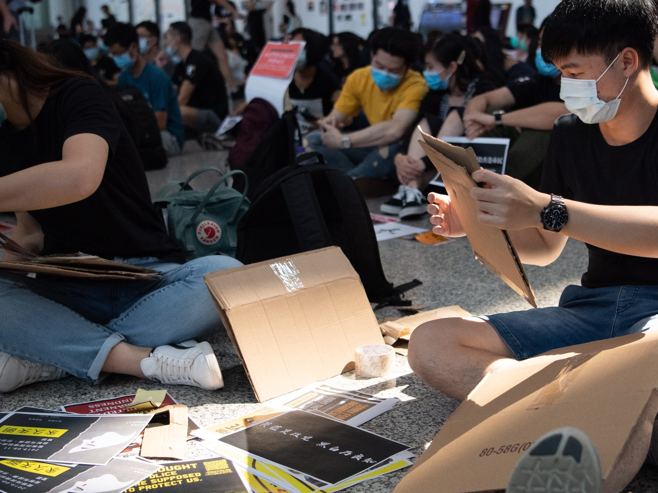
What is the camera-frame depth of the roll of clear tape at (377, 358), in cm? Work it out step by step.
Edge pixels: (354, 358), (395, 358)
Real span across the view ≈ 10.3 cm
Span in the image = 395 − 354 = 41 px
Focal length ≈ 740 px
Distance = focal length × real span / span in the image = 740 × 10.3 / 41 = 185.9 cm
